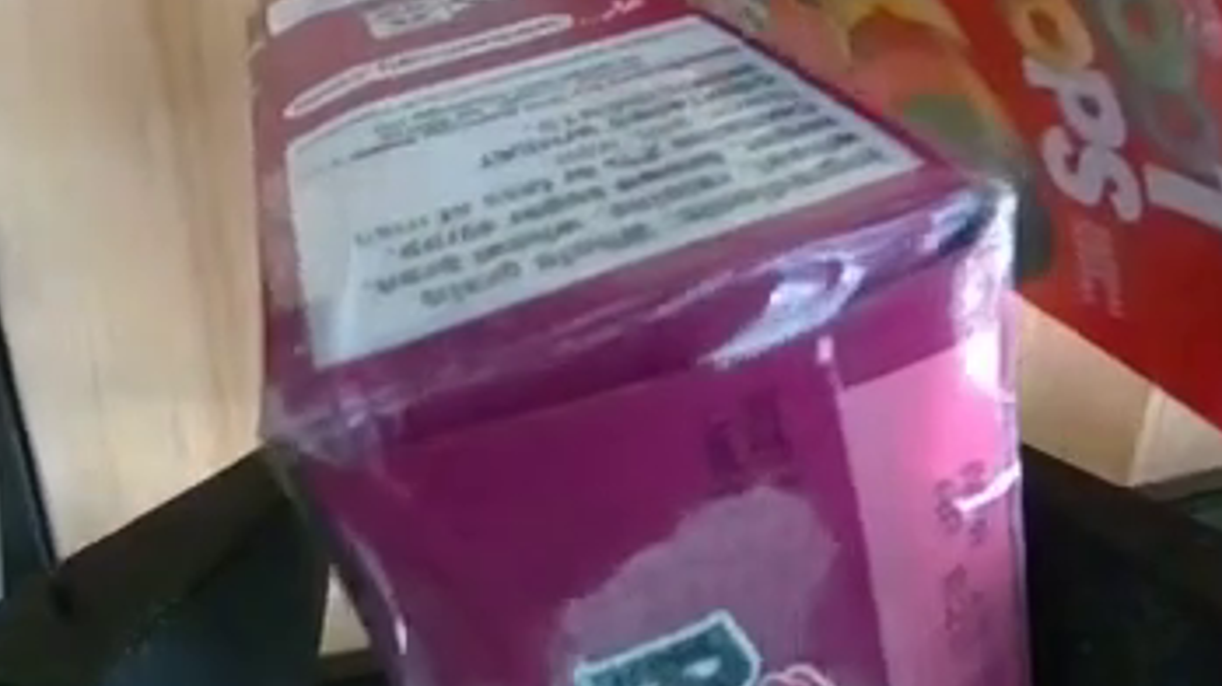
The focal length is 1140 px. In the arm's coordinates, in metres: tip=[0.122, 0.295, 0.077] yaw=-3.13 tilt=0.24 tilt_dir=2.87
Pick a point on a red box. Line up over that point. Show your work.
Red box: pixel (1080, 33)
Spot straight below the gripper: (658, 464)
Error right in the image ≈ 0.030 m
Error up in the image ≈ 0.042 m
Image right, in the arm's axes = (cos(yaw), sin(yaw)) = (cos(-3.13), sin(-3.13)) = (-1.000, -0.012)
Image up, in the arm's axes = (-sin(yaw), cos(yaw)) = (0.012, -1.000)
Move = error right * image right + error up * image up = 0.030 * (-1.000, -0.012) + 0.042 * (0.012, -1.000) = (-0.029, -0.042) m
Goal = tip + move = (0.122, 0.295) + (-0.029, -0.042) = (0.093, 0.253) m
Length of the move = sqrt((-0.029)^2 + (-0.042)^2) = 0.051 m
Lined up already (within 0.02 m)? 0.051 >= 0.02, so no
